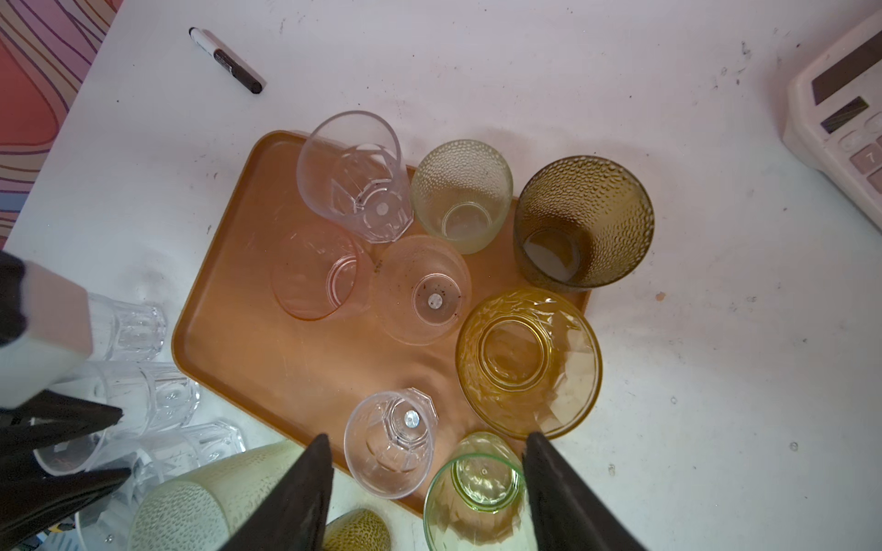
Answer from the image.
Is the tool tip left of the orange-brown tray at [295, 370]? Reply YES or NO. NO
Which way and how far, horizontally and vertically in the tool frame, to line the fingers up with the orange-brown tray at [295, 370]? 12.3 centimeters to the left; 13.1 centimeters down
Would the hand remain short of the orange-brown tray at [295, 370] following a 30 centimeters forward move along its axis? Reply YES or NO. NO
